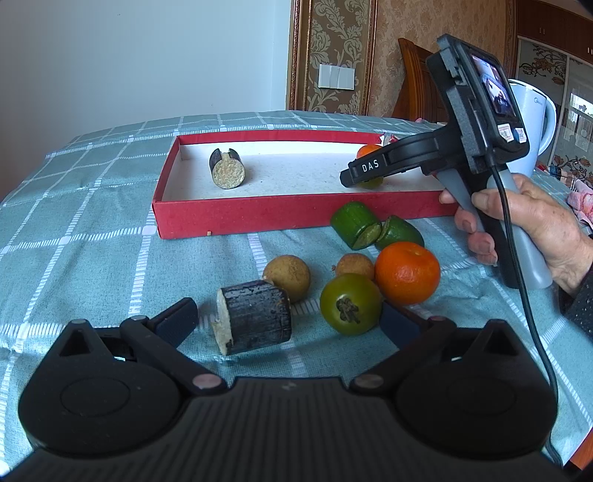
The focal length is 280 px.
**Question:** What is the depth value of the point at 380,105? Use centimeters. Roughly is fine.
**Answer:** 117

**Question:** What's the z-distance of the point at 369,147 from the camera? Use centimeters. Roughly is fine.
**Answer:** 33

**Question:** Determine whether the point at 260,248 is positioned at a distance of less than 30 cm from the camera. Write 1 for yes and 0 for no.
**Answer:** 1

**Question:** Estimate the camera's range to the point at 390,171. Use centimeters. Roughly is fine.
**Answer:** 19

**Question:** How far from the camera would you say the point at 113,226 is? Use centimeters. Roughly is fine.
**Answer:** 22

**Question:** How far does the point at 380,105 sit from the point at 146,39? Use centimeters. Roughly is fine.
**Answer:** 104

